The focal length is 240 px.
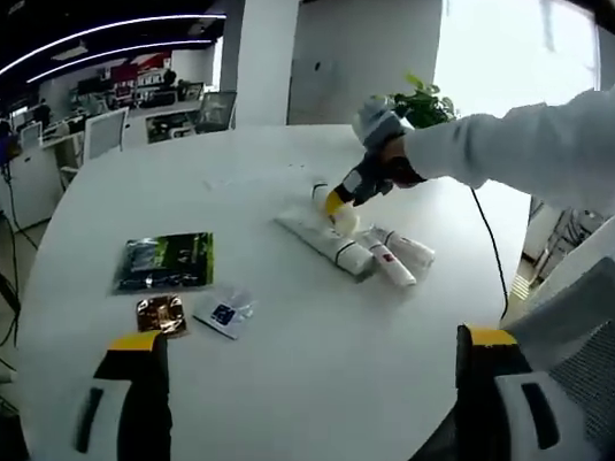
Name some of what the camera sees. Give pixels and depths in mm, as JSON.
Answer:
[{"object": "white sleeve", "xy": [516, 150], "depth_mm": 161}, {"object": "green packet", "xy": [166, 260], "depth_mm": 311}, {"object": "flat white tube", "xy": [321, 237], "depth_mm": 358}]

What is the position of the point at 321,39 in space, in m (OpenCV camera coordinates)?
(0.189, -2.851, 2.801)

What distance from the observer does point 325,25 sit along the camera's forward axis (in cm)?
264.6

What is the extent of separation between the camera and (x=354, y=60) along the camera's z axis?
2.568 m

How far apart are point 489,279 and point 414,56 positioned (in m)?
2.731

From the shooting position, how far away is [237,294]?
0.930 ft

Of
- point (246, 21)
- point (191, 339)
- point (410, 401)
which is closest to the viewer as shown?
point (410, 401)

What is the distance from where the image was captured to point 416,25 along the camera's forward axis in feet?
5.787

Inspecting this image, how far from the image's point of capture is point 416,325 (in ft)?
0.860

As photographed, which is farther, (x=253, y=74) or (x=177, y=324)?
(x=253, y=74)

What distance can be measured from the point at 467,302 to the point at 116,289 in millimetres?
501

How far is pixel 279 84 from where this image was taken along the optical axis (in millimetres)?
2720

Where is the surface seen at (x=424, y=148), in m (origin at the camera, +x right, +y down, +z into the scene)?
(0.141, -0.097, 0.256)

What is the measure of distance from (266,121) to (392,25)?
2075 mm

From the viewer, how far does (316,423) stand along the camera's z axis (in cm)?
16.6

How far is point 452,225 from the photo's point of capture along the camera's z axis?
0.474 m

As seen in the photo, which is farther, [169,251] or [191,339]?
[169,251]

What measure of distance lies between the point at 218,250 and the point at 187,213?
13.4cm
